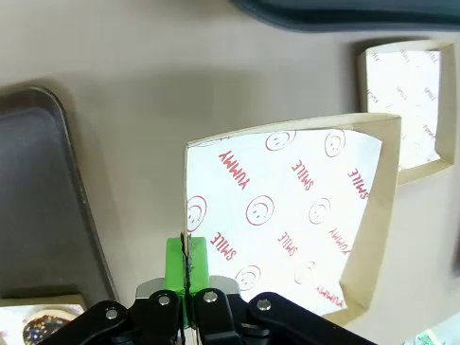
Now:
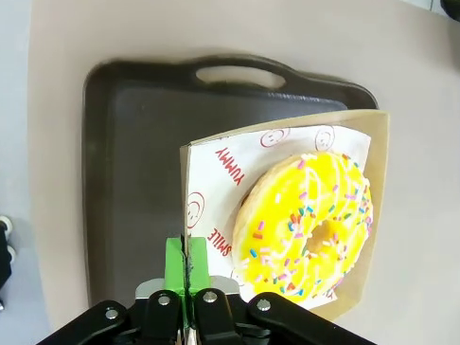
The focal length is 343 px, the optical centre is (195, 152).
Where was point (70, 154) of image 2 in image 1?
out of view
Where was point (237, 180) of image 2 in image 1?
moved
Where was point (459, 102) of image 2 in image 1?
[228, 43]
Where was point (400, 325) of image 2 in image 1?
hidden
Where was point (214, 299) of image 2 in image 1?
on the gripper
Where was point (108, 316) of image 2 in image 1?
on the gripper
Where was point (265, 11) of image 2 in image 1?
out of view
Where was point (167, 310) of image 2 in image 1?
on the gripper
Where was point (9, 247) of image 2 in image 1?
out of view
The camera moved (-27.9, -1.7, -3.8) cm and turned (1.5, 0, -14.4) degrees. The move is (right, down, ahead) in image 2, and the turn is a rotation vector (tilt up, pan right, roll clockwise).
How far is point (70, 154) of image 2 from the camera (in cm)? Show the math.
Match in image 1: out of view, so can't triangulate
Depth ≈ 34.1 cm
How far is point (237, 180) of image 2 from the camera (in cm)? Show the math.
Match in image 1: it moved, so can't triangulate
Depth ≈ 16.1 cm
